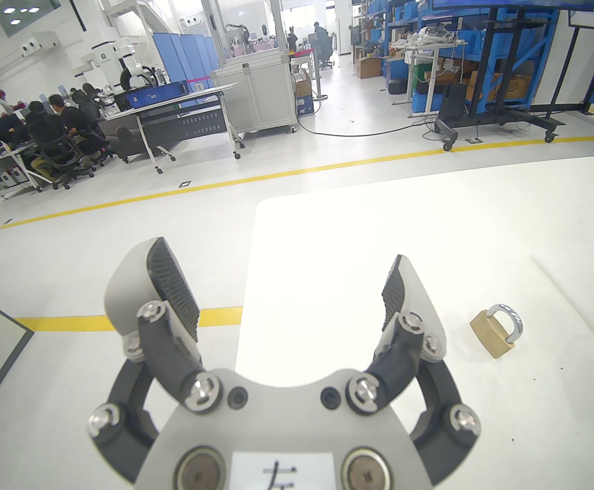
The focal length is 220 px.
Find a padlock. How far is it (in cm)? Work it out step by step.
Pixel: (496, 331)
Opposite edges: (486, 310), (513, 347)
Apparent size = sqrt((513 - 486)^2 + (347 - 310)^2) = 46 px
Actual size: about 4.3 cm
Depth = focal length * actual size / apparent size = 220 * 4.3 / 46 = 20.6 cm
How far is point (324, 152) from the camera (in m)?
2.383
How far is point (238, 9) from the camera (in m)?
2.452
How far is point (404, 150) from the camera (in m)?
2.118
